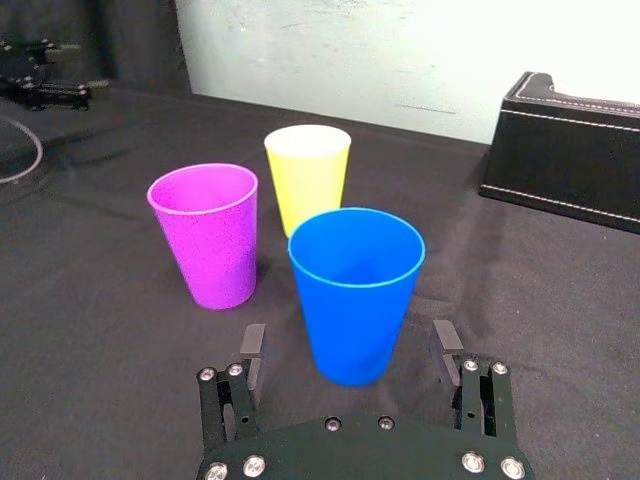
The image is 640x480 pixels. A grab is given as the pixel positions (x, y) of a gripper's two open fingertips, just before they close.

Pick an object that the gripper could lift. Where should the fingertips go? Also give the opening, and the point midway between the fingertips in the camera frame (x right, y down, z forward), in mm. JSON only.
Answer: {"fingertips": [[271, 283], [437, 294]], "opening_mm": 85, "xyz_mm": [15, 22, 202]}

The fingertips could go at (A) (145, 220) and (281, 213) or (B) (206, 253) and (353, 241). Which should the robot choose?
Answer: A

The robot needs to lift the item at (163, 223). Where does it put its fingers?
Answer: [[140, 240], [277, 216]]

